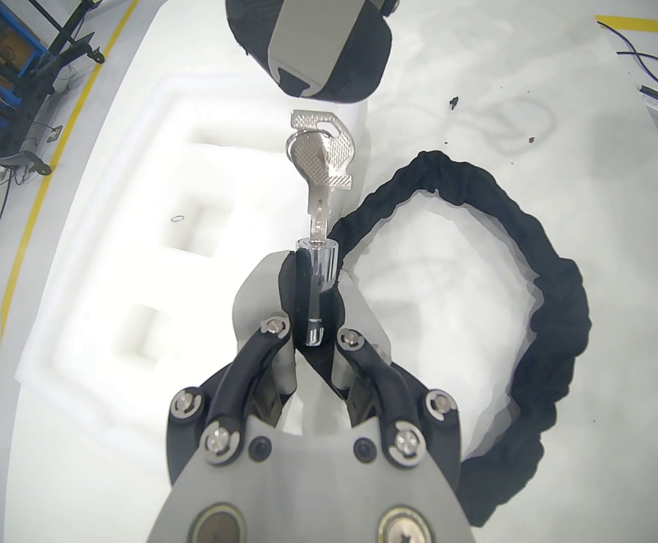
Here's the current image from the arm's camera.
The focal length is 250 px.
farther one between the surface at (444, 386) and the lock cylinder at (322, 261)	The surface at (444, 386).
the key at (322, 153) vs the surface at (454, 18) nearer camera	The key at (322, 153).
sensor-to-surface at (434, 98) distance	22 cm.
